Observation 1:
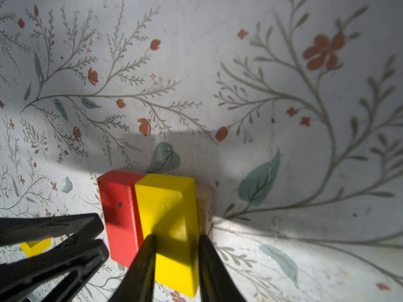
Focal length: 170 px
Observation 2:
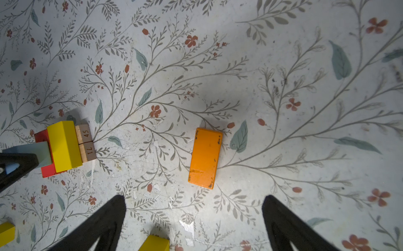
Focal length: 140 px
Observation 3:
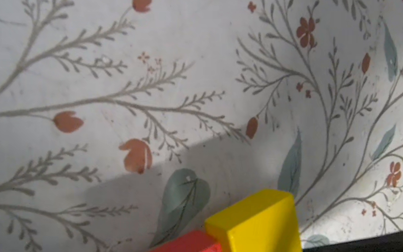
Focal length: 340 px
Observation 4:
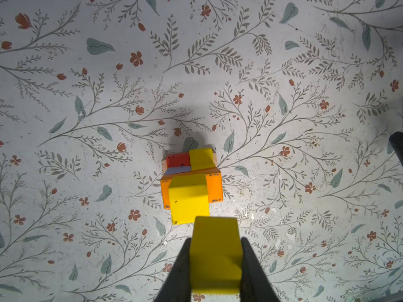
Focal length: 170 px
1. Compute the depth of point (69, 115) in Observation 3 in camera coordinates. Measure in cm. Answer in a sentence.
Looking through the camera, point (69, 115) in Observation 3 is about 10.6 cm away.
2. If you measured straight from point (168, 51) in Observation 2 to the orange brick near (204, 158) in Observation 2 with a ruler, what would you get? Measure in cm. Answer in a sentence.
A straight line from point (168, 51) in Observation 2 to the orange brick near (204, 158) in Observation 2 would be 12.7 cm long.
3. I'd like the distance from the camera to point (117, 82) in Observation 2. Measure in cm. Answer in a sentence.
Measured from the camera, point (117, 82) in Observation 2 is 19.4 cm away.
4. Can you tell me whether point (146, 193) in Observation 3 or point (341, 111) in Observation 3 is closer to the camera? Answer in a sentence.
Out of point (146, 193) in Observation 3 and point (341, 111) in Observation 3, closest to the camera is point (146, 193) in Observation 3.
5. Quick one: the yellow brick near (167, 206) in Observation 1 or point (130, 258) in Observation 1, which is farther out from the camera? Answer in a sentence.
Of point (130, 258) in Observation 1 and the yellow brick near (167, 206) in Observation 1, the camera is farther from point (130, 258) in Observation 1.
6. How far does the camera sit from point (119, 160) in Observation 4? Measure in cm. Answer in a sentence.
The camera sees point (119, 160) in Observation 4 at a depth of 24.5 cm.
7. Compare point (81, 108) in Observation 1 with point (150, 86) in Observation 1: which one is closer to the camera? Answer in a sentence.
Comparing how far point (81, 108) in Observation 1 and point (150, 86) in Observation 1 are from the camera, the nearer is point (150, 86) in Observation 1.
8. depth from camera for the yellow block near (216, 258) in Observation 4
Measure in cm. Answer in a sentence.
The z-distance from the camera to the yellow block near (216, 258) in Observation 4 is 7.3 cm.
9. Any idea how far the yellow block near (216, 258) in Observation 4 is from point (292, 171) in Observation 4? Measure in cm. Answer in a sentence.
Measured point to point, the yellow block near (216, 258) in Observation 4 and point (292, 171) in Observation 4 are 23.6 cm apart.
